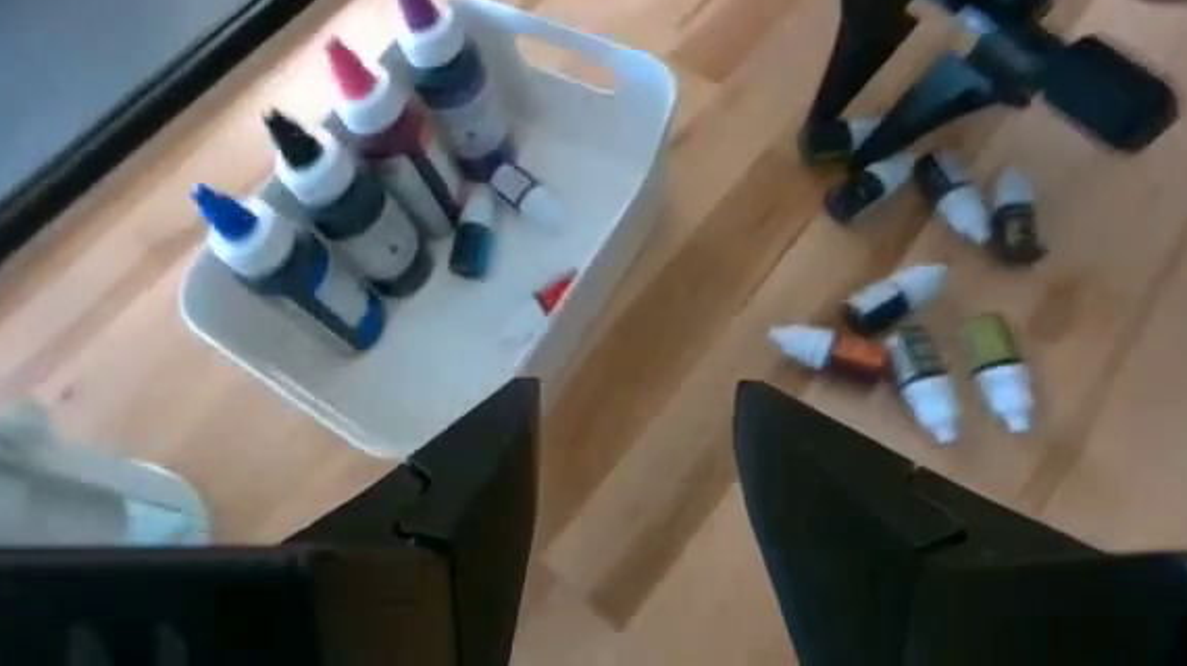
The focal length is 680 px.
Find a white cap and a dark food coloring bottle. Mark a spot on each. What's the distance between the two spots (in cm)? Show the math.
White cap: pixel (804, 342), depth ≈ 29.9 cm
Dark food coloring bottle: pixel (921, 375), depth ≈ 28.2 cm
Offset across the image ≈ 4.6 cm
Depth offset = 29.9 − 28.2 = 1.7 cm
Distance = √(offset across the image² + depth offset²) = √(4.6² + 1.7²) = 4.9 cm
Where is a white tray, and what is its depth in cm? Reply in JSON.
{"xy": [388, 396], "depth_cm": 32.9}
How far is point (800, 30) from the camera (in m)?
0.395
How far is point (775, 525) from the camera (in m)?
0.089
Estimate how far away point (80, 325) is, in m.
0.377
